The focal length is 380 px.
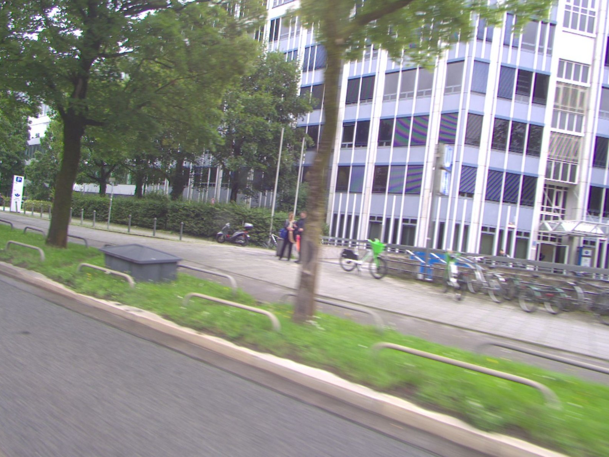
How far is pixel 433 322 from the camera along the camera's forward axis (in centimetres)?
696

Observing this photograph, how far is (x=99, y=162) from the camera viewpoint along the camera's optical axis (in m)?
34.8

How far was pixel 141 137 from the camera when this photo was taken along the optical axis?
10.6 metres

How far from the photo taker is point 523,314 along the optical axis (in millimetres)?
8334

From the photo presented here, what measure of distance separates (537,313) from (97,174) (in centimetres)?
3955

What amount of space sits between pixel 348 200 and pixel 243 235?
9.58 metres

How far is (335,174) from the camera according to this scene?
1113 inches

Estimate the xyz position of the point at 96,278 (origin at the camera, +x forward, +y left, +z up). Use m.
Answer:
(7.14, 3.97, -0.91)

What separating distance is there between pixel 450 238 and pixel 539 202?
253 inches

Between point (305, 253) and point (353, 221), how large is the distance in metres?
21.7

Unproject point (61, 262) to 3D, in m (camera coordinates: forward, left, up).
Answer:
(8.66, 5.61, -0.76)

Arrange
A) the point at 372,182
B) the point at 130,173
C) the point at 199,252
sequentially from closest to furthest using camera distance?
1. the point at 199,252
2. the point at 372,182
3. the point at 130,173

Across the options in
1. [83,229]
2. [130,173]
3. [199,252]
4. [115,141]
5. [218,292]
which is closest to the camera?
[218,292]

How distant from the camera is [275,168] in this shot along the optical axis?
24249 millimetres

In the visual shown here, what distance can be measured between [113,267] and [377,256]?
734cm

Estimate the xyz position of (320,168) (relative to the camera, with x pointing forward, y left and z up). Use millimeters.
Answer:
(5559, -234, 844)

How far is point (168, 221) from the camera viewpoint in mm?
27075

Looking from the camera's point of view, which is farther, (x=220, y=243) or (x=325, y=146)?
(x=220, y=243)

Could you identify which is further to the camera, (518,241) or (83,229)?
(518,241)

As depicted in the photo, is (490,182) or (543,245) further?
(543,245)

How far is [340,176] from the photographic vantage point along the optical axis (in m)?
28.6

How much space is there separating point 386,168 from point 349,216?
416 cm

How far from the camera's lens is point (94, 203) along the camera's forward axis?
105ft
